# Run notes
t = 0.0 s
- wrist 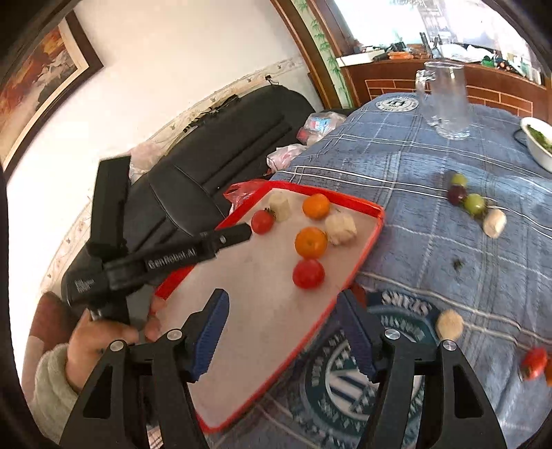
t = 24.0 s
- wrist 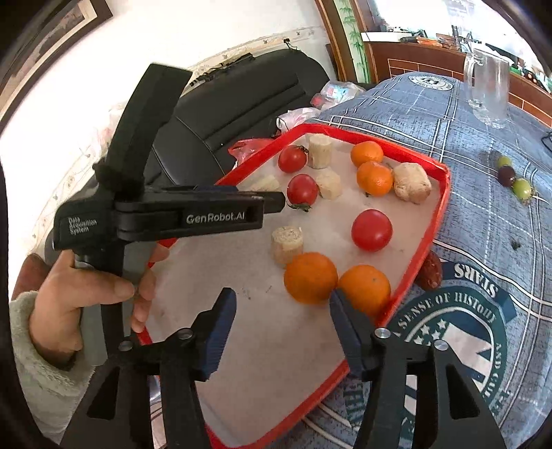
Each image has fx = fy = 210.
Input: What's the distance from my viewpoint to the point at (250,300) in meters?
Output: Maybe 0.162m.
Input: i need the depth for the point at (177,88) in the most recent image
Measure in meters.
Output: Maybe 0.085m.
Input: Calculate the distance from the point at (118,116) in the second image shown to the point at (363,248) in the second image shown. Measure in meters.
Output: approx 1.041m
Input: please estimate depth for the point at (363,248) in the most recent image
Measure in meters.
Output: 0.150m or so.
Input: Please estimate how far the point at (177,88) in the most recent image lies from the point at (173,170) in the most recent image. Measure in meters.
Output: Looks like 0.790m.
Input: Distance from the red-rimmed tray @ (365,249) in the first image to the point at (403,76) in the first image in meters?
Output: It's about 1.100m.
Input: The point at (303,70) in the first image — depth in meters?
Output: Approximately 1.286m.
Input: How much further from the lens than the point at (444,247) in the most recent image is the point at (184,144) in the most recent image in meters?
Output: I'd say 0.609m.
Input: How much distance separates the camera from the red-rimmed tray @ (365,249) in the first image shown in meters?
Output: The red-rimmed tray @ (365,249) in the first image shown sits about 0.191m away.
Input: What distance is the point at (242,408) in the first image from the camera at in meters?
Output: About 0.133m from the camera.
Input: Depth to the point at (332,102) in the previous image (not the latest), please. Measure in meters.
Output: Estimated at 1.295m.
